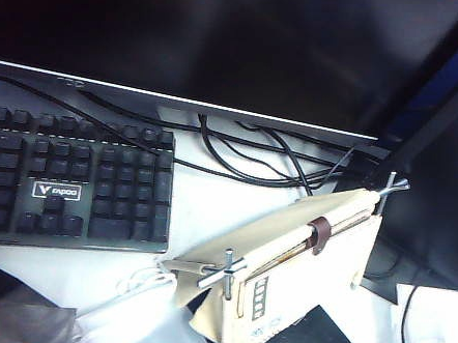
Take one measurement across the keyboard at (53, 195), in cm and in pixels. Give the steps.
Actual span ≈ 13.7 cm
Opposite edges: (51, 245), (57, 115)
Span in the image = √((57 - 51)² + (245 - 115)²) = 130 px
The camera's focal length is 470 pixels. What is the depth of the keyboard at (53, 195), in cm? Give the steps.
Distance = focal length · actual span / span in the image = 470 · 13.7 / 130 = 49.5 cm
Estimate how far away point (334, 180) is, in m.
0.648
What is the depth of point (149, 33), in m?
0.375
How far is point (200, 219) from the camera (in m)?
0.551
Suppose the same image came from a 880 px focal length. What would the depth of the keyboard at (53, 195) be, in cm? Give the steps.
Distance = focal length · actual span / span in the image = 880 · 13.7 / 130 = 92.7 cm
